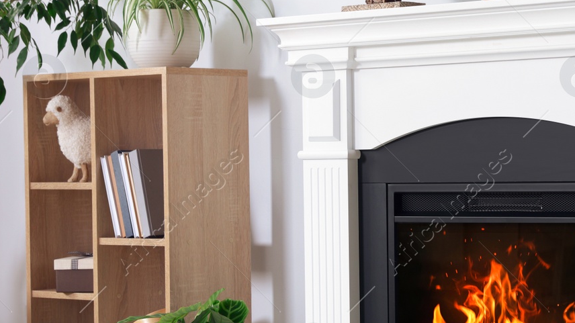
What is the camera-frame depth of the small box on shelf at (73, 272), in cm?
415.6
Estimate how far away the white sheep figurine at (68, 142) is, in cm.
415.6
